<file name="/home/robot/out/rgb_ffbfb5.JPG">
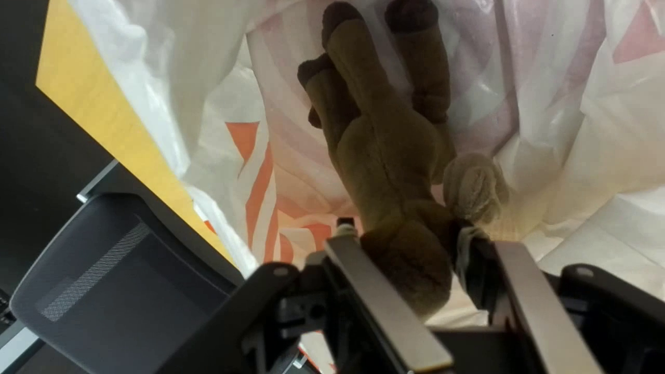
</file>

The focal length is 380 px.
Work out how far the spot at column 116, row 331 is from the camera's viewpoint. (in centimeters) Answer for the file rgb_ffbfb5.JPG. 72.1 centimetres.
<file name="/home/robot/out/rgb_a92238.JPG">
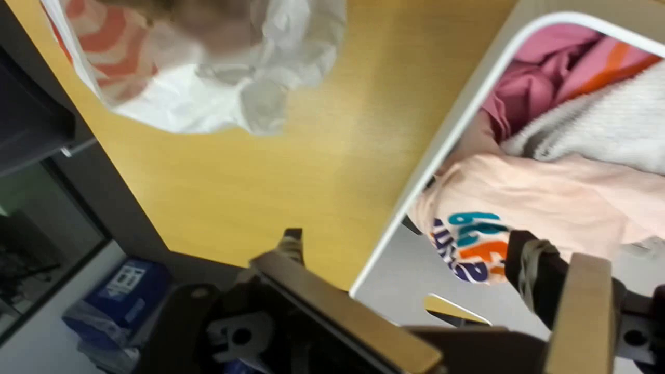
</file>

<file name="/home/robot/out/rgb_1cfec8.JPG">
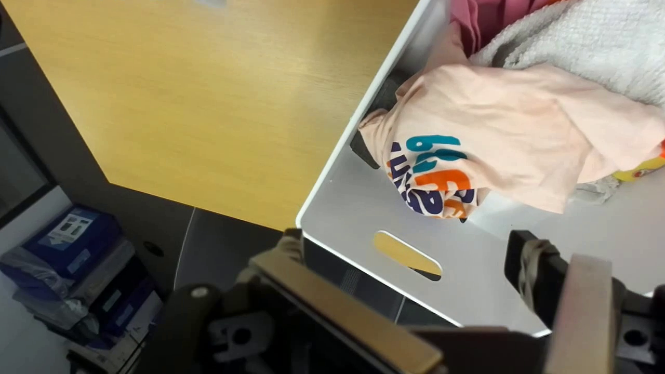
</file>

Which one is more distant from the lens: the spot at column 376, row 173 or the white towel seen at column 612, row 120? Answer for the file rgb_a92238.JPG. The spot at column 376, row 173.
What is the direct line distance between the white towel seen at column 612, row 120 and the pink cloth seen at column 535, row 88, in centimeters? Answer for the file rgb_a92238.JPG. 6.6 centimetres.
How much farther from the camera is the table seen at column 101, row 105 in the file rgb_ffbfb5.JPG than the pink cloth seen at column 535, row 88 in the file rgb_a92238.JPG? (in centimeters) 12.4 centimetres.
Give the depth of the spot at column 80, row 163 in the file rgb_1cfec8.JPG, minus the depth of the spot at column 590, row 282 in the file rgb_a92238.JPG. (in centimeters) 274.2 centimetres.
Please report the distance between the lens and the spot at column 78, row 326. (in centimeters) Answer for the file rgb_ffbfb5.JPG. 69.3 centimetres.
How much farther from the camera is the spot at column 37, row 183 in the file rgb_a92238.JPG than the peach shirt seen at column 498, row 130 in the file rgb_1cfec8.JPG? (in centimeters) 282.1 centimetres.
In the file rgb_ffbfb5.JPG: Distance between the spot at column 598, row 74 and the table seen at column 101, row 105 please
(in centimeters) 49.6 centimetres.
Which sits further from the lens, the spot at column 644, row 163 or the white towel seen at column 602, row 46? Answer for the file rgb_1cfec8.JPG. The spot at column 644, row 163.
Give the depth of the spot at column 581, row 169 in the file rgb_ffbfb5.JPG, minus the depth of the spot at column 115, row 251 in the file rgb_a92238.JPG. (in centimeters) -325.4 centimetres.
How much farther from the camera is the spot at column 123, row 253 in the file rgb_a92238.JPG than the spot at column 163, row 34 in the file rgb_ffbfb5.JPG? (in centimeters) 344.4 centimetres.
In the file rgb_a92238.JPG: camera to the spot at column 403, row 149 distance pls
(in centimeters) 48.9 centimetres.
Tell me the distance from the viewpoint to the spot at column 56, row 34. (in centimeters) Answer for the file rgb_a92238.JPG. 34.5 centimetres.
